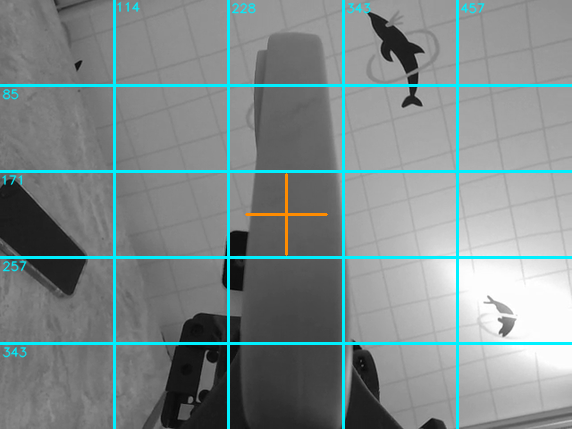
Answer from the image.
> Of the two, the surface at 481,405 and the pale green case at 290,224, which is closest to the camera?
pale green case at 290,224
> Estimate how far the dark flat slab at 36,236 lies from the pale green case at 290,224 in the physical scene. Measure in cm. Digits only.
45.4
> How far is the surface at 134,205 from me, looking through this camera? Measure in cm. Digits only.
69.4
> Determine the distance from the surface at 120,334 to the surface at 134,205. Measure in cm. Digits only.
26.5
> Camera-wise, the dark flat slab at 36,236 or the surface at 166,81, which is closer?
dark flat slab at 36,236
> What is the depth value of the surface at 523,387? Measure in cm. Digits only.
73.9
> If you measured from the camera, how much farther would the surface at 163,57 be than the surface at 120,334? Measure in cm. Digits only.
11.8
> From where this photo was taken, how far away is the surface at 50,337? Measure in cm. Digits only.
40.0
